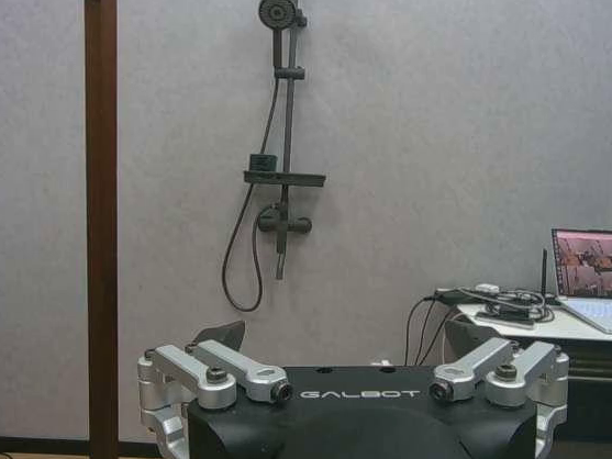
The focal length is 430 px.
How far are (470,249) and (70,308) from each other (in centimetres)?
151.4

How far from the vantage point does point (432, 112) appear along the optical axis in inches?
60.65

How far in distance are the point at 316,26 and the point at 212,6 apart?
0.376 meters

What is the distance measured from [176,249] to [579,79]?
5.231 feet

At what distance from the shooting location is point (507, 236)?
157.1 centimetres

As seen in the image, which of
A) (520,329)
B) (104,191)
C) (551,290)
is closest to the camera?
(104,191)

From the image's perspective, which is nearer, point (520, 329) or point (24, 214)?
point (520, 329)

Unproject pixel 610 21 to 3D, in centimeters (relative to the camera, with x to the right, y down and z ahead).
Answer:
(108.6, -74.4, 148.7)

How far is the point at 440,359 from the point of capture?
62.36 inches

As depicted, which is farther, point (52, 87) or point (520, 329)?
point (52, 87)

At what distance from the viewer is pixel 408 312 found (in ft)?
5.283

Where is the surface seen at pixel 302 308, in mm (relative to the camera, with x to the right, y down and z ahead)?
(-11, 294, 1623)

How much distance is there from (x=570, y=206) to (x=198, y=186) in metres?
1.374

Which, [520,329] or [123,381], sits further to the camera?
[123,381]

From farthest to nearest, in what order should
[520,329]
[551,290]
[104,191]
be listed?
[551,290] > [520,329] > [104,191]

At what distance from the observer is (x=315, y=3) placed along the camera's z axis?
1.522 metres

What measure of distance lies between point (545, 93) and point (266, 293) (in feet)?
4.112

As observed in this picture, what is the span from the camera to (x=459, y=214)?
1.570m

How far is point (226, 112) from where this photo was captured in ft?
5.145

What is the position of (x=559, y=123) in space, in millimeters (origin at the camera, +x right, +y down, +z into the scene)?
(923, -386, 1526)

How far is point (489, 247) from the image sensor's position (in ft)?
5.174

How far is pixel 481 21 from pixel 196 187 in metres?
1.185

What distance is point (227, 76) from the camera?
155.6cm
